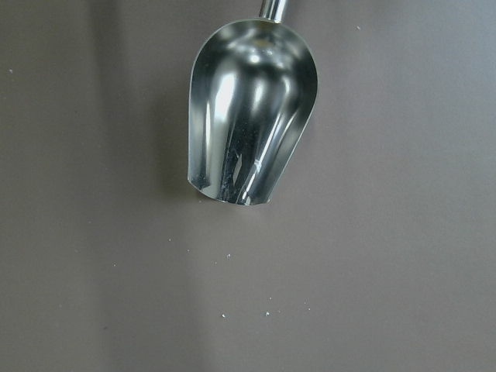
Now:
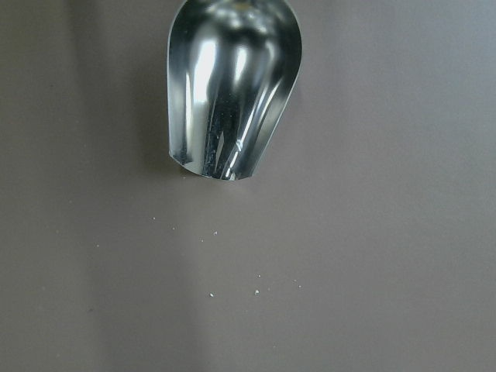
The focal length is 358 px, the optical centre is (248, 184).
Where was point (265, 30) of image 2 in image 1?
[282, 66]
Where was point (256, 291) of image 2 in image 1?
[267, 313]
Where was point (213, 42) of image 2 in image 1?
[232, 75]
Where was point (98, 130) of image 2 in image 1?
[119, 154]
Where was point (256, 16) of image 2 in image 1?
[275, 53]
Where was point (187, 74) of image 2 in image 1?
[208, 104]
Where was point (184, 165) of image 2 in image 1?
[201, 190]
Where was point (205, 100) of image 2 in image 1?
[224, 129]
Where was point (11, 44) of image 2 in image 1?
[39, 71]
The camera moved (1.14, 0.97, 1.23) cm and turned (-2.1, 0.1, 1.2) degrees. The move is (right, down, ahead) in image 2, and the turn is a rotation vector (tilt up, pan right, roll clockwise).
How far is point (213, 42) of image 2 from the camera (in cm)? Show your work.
Same point in image 1: (232, 75)
Lens distortion: small
Corrected for the turn = (232, 75) rotated by (2.1, -0.1, -1.2) degrees = (229, 61)
Parallax in y = 61 - 42 = 19 px
Pixels from centre = 61 - 184 = -123 px
Depth = (focal length · move down - pixels from centre · move ahead) / parallax = (358 · 0.97 - (-123) · 1.23) / 19 = (347.26 - (-151.29)) / 19 = 498.55 / 19 = 26.2 cm
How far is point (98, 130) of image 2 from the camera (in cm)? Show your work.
Same point in image 1: (119, 154)
Lens distortion: small
Corrected for the turn = (119, 154) rotated by (2.1, -0.1, -1.2) degrees = (117, 143)
Parallax in x = 117 - 98 = 19 px
Pixels from centre = 117 - 248 = -131 px
Depth = (focal length · move right - pixels from centre · move ahead) / parallax = (358 · 1.14 - (-131) · 1.23) / 19 = (408.12 - (-161.13)) / 19 = 569.25 / 19 = 30.0 cm
